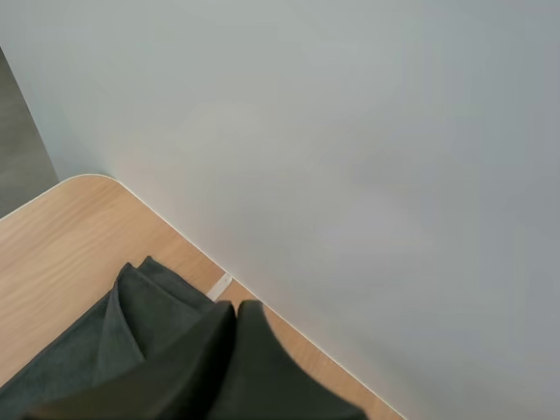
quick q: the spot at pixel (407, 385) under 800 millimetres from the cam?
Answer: Yes.
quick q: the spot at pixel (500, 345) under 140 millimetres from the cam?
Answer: No.
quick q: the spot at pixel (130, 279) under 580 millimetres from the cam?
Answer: Yes.
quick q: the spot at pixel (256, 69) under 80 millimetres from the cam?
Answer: No.
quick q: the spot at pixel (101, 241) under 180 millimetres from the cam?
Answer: No.
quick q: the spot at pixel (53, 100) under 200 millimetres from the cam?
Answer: No.
